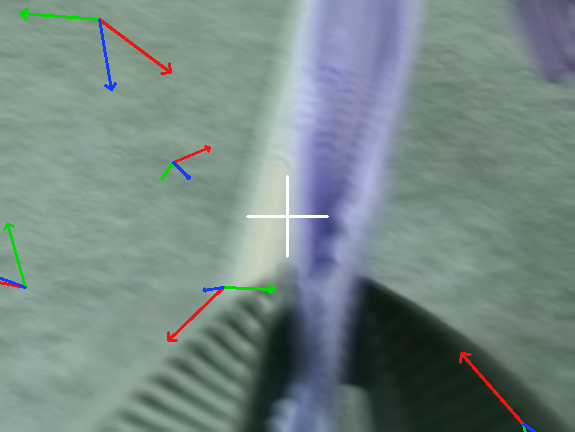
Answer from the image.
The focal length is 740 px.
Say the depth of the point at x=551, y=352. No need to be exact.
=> approx. 14 inches
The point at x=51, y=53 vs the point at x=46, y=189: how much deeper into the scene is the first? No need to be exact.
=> approx. 3 inches
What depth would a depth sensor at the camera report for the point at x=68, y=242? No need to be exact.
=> approx. 14 inches
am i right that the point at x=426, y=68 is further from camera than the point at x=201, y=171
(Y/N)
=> Y
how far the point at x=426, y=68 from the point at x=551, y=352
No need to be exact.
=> approx. 8 inches
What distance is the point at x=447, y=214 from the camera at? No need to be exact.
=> approx. 16 inches
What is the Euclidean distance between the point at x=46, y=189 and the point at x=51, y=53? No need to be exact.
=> approx. 4 inches
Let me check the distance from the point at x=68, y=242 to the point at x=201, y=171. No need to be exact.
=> approx. 3 inches
